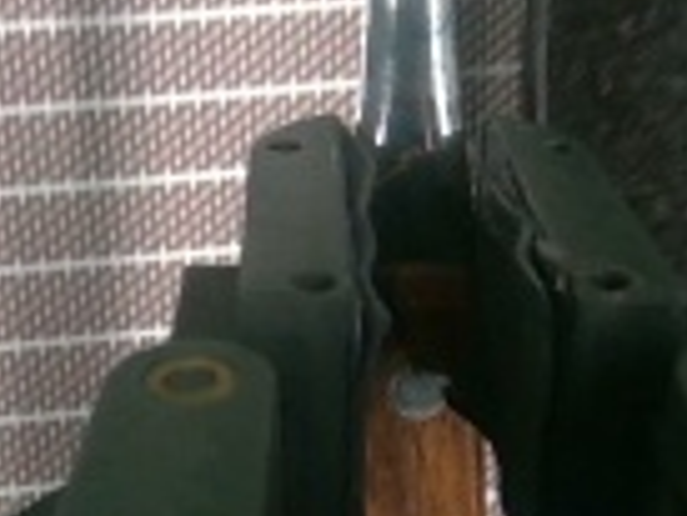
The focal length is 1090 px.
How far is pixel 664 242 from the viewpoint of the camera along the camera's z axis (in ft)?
0.566

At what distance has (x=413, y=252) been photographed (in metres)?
0.099

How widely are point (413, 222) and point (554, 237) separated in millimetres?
19

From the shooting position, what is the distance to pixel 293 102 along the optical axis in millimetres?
171

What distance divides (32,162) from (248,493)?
11.8 centimetres

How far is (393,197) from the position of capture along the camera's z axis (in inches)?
3.93

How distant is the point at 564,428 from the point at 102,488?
3.3 cm

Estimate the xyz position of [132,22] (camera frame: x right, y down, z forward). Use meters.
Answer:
(-0.032, -0.036, 0.163)

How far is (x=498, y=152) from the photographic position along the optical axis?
96mm

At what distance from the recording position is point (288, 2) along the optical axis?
0.541 feet

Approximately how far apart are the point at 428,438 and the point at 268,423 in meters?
0.029

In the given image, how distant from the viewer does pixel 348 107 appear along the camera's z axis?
172 millimetres

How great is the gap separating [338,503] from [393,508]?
0.66 inches

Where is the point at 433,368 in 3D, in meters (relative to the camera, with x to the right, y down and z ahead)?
(0.008, 0.009, 0.094)

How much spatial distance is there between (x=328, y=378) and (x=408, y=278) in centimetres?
2.3

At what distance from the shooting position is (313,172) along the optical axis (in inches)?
3.61

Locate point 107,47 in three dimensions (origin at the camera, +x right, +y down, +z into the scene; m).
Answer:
(-0.036, -0.032, 0.163)

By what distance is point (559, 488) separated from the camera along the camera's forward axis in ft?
0.261
